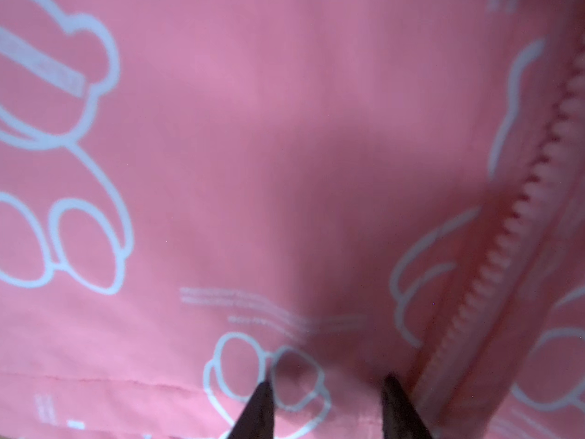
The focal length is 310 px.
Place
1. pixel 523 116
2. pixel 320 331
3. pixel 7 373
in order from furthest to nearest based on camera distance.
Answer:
pixel 7 373 > pixel 320 331 > pixel 523 116

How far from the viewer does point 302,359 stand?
82mm

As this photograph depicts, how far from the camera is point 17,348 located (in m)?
0.097

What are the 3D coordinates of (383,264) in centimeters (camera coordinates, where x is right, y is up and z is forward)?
(2.1, -0.9, 6.9)

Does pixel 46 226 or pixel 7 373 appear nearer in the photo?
pixel 46 226

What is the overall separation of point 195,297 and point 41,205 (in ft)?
0.131

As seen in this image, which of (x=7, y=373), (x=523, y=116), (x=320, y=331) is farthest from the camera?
(x=7, y=373)

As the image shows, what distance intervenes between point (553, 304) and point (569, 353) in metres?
0.015

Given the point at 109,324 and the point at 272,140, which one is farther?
the point at 109,324

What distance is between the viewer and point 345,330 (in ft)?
0.255

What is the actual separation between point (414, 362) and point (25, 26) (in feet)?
0.352

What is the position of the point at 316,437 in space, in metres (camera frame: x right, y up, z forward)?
(0.008, -0.061, 0.093)

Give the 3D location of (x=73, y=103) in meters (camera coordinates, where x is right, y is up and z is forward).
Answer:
(-0.044, 0.022, 0.066)

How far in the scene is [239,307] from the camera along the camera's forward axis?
7.9cm

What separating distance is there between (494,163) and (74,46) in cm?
8.3

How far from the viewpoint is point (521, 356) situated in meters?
0.070

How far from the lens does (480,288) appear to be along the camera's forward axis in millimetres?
66

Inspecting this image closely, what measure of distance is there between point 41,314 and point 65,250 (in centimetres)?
2.3

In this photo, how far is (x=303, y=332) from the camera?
0.258ft

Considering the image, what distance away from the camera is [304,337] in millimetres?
79

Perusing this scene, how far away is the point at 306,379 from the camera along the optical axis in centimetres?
8.5

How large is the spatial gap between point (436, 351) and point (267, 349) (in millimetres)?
43

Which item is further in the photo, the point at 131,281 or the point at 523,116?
the point at 131,281
